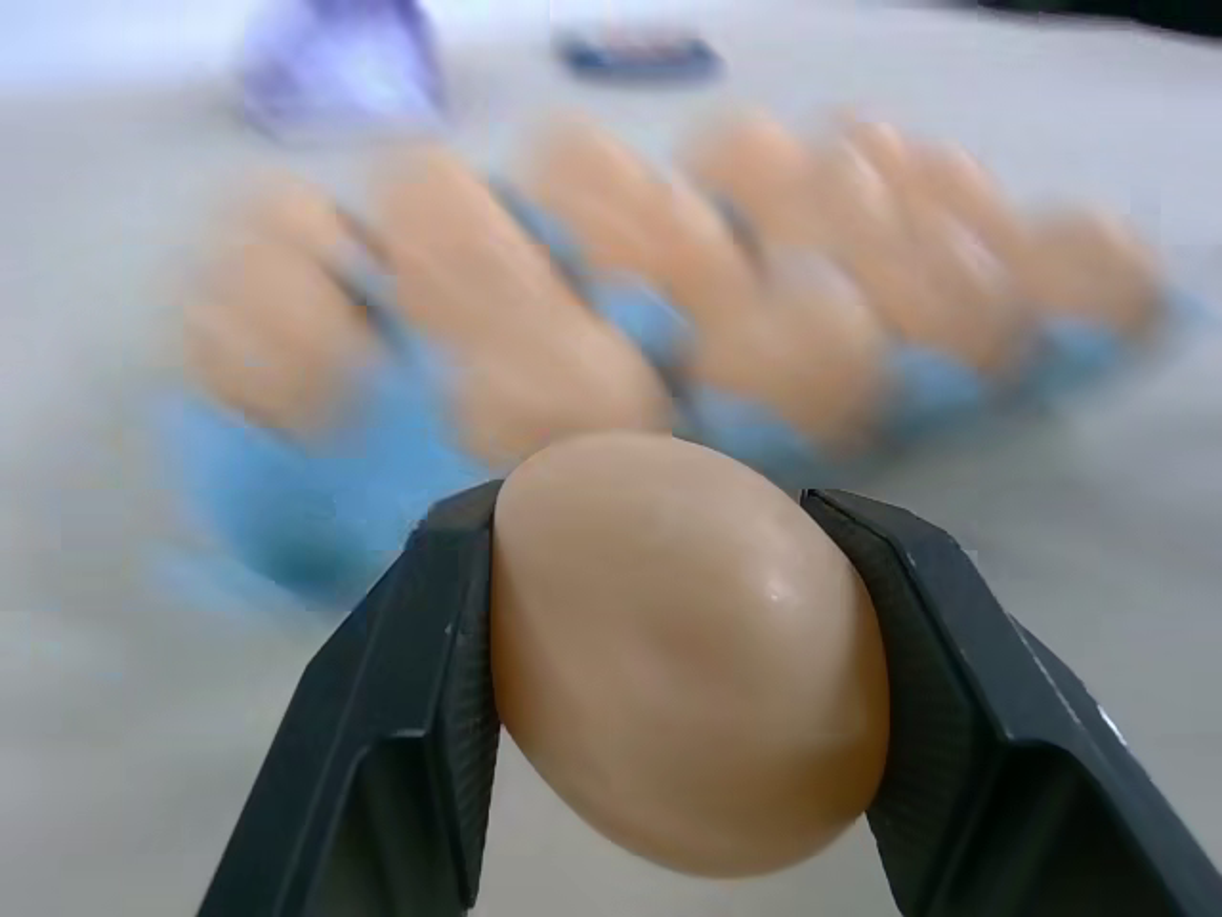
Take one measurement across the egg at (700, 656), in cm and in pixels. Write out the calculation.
Real span ≈ 3.8 cm
Endpoints: (493, 656), (883, 656)
Span in the image = 883 - 493 = 390 px
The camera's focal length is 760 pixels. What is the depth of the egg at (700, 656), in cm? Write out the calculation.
Depth = focal length · real span / span in the image = 760 · 3.8 / 390 = 7.4 cm
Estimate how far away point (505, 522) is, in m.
0.080
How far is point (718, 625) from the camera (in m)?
0.069
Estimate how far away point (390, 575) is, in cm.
7.2
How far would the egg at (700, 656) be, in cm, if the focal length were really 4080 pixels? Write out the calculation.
Depth = focal length · real span / span in the image = 4080 · 3.8 / 390 = 39.8 cm
